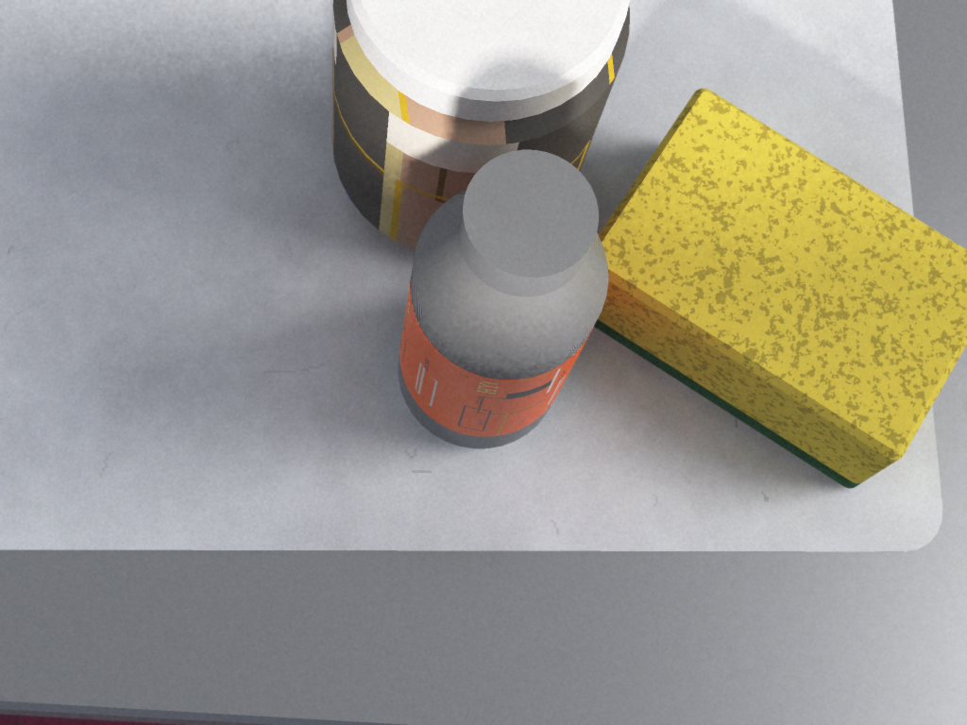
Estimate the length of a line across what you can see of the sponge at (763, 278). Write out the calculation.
Physical size ~ 10.2 cm
Edge pixels: (626, 193), (940, 390)
Size in the image = sqrt((940 - 626)**2 + (390 - 193)**2) = 371 px
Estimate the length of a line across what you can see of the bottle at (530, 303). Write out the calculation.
Physical size ~ 4.6 cm
Edge pixels: (409, 283), (598, 315)
Size in the image = sqrt((598 - 409)**2 + (315 - 283)**2) = 192 px
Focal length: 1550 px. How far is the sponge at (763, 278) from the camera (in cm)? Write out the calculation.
Distance = focal length * physical size / size in the image = 1550 * 10.2 / 371 = 42.6 cm
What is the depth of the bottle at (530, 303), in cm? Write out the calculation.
Distance = focal length * physical size / size in the image = 1550 * 4.6 / 192 = 37.1 cm
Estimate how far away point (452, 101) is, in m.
0.37
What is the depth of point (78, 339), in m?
0.45
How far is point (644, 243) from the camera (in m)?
0.43
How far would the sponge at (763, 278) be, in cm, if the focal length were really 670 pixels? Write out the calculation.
Distance = focal length * physical size / size in the image = 670 * 10.2 / 371 = 18.4 cm
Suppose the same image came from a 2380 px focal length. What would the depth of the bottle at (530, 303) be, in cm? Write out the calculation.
Distance = focal length * physical size / size in the image = 2380 * 4.6 / 192 = 57.0 cm
